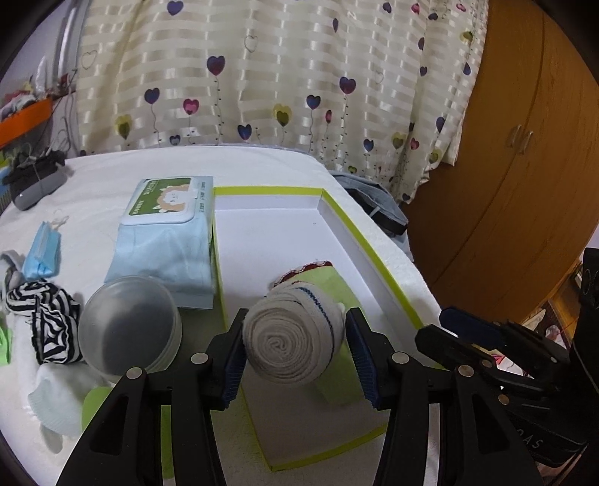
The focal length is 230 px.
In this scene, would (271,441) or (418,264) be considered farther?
(418,264)

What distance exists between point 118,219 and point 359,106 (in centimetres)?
77.7

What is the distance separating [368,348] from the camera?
0.272 feet

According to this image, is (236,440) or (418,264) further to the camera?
(418,264)

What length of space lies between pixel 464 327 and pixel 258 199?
0.867ft

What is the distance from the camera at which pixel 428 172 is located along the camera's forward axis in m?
0.849

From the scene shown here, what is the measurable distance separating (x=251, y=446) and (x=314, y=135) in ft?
2.556

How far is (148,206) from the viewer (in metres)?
0.154

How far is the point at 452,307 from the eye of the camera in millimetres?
144

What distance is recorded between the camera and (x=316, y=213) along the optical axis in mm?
321

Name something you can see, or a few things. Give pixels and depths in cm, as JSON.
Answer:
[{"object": "cream rolled sock", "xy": [295, 332], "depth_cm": 8.8}, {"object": "box", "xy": [374, 260], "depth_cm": 23.0}]

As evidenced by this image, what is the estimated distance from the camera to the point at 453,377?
0.062m

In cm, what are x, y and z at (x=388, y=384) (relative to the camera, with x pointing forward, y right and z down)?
(6.6, 3.1, 4.5)

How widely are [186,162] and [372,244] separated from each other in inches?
13.78

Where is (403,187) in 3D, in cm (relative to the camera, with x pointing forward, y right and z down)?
(89.3, 44.9, -28.6)

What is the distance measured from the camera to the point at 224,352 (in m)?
0.081

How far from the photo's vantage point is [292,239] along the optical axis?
269 mm

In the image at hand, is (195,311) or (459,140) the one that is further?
(459,140)
